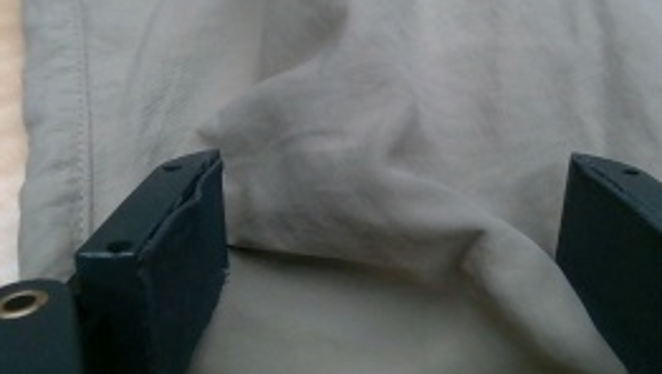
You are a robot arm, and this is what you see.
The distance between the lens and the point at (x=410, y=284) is 9.2cm.
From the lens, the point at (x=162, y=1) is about 12.4cm away.
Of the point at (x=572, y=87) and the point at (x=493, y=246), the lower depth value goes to the point at (x=493, y=246).
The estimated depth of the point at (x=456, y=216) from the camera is 9.2cm.
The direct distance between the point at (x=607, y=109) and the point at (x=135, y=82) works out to 9.7cm.
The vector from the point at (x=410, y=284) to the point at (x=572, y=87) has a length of 5.9cm.
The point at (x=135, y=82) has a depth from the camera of 11.0cm.
